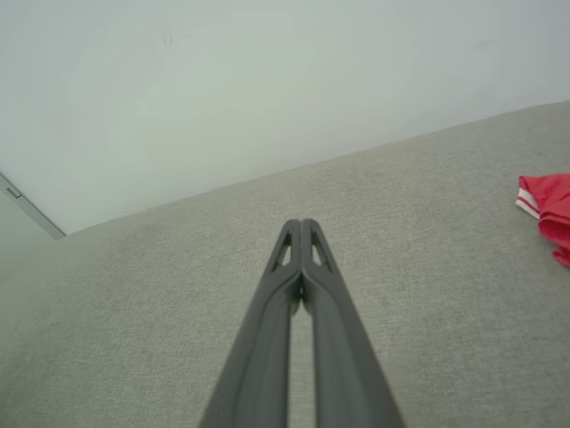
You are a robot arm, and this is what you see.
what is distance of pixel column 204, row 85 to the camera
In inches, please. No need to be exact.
24 in
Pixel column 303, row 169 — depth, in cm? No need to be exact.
48 cm
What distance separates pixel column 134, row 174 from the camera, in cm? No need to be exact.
77 cm
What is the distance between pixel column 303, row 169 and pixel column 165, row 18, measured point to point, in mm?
389 mm
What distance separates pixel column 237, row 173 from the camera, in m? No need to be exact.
0.72 m
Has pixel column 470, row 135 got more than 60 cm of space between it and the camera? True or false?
false
